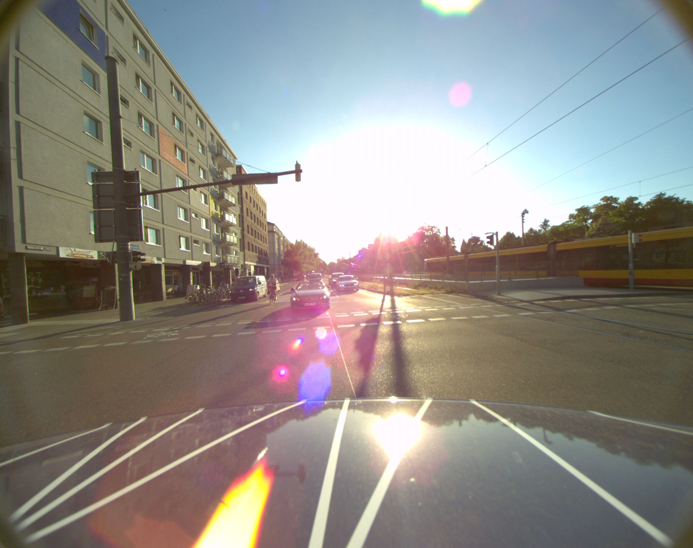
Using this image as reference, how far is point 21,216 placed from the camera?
10497 millimetres

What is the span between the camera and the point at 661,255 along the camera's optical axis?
13.1 m

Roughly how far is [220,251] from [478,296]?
29811 millimetres

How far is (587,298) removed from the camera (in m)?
10.7

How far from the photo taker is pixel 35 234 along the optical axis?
1096 cm

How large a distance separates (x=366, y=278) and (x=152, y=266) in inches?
1173

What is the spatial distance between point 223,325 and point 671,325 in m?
13.3

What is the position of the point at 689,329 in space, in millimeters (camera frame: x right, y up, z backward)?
(8050, -1250, -5741)

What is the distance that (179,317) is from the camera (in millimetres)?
12384

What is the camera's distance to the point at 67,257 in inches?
484

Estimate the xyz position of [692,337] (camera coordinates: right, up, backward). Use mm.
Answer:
(7500, -1319, -5301)

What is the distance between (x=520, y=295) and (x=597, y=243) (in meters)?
8.93

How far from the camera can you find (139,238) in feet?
37.1

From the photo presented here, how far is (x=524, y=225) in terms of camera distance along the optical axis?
4683cm

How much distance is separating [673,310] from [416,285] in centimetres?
1425

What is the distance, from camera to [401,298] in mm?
14904

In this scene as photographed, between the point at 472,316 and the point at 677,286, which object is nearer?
the point at 472,316

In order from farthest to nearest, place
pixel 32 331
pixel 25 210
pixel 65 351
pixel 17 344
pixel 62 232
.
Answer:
1. pixel 62 232
2. pixel 25 210
3. pixel 32 331
4. pixel 17 344
5. pixel 65 351

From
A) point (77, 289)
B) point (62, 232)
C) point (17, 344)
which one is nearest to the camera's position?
point (17, 344)

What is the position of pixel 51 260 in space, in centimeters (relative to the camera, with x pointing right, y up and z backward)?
(-1562, 87, -1283)

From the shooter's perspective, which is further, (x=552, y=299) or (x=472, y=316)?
(x=552, y=299)

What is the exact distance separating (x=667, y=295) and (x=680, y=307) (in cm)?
411
